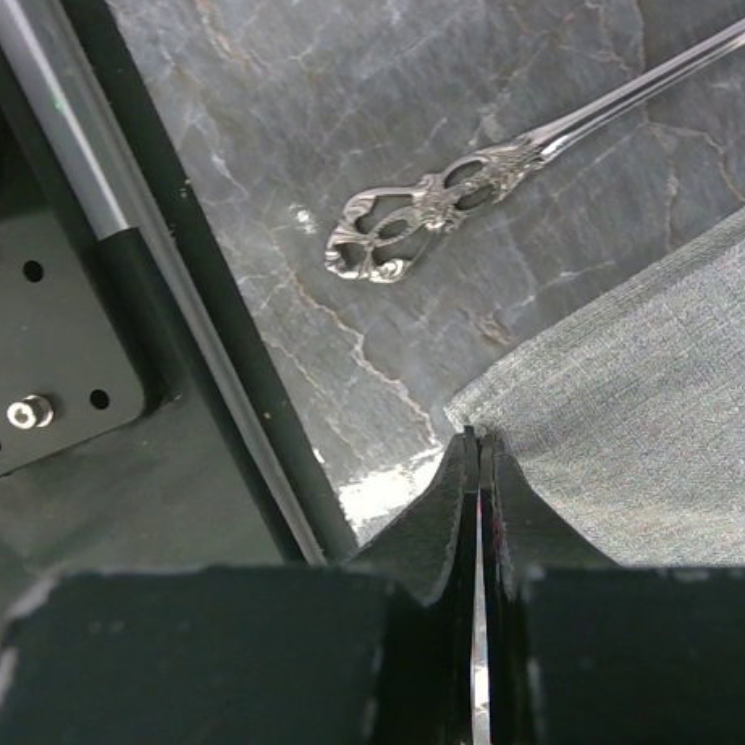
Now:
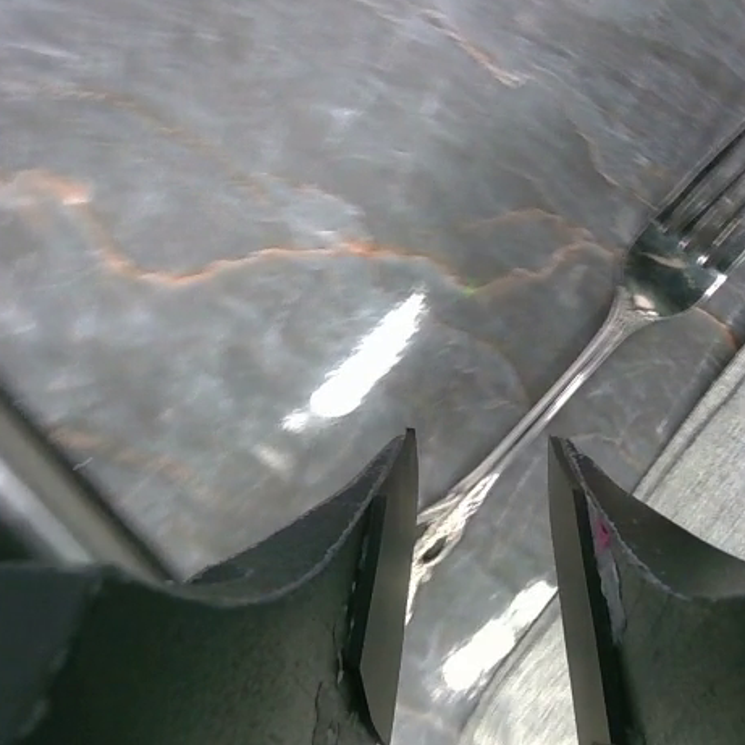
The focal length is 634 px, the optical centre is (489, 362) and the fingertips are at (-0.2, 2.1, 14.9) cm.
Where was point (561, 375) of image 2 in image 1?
[688, 49]
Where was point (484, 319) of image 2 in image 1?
out of view
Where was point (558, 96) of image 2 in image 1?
out of view
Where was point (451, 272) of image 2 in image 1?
out of view
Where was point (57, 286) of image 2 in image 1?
out of view
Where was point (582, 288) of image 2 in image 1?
out of view
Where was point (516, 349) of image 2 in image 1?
[654, 0]
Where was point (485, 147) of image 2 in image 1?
out of view
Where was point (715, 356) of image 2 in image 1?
out of view
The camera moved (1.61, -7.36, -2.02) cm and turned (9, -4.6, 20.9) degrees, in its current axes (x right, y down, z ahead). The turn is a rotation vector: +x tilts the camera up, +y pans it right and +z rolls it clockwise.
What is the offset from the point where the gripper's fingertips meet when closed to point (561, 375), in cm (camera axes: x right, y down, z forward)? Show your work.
Same point in image 1: (688, 49)
Lens distortion: small
Corrected for the turn = (688, 49) rotated by (-9, 4.6, -20.9) degrees = (626, 103)
Parallax in y = 103 - 375 = -272 px
Pixels from centre = 103 - 362 = -259 px
Depth = (focal length * move down - pixels from centre * move ahead) / parallax = (634 * (-7.36) - (-259) * (-2.02)) / (-272) = (-4666.24 - 523.18) / (-272) = -5189.42 / (-272) = 19.1 cm
Right of the camera = (x - centre x) * depth / focal length = (561 - 489) * 19.1 / 634 = 2.2 cm
Down from the camera = (y - centre y) * depth / focal length = (375 - 362) * 19.1 / 634 = 0.4 cm
From the fingertips = (right, down, depth) - fingertips = (2.2, 0.4, 19.1) - (-0.2, 2.1, 14.9) = (2.4, -1.7, 4.2) cm
Between the fingers? no
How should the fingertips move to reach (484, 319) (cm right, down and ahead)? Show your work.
Same point in image 1: out of view, so can't triangulate
Estimated depth ≈ 18.9 cm
Right of the camera = (x - centre x) * depth / focal length = (484 - 489) * 18.9 / 634 = -0.1 cm
Down from the camera = (y - centre y) * depth / focal length = (319 - 362) * 18.9 / 634 = -1.3 cm
From the fingertips = (right, down, depth) - fingertips = (-0.1, -1.3, 18.9) - (-0.2, 2.1, 14.9) = (0.1, -3.4, 4.0) cm
Between the fingers? no
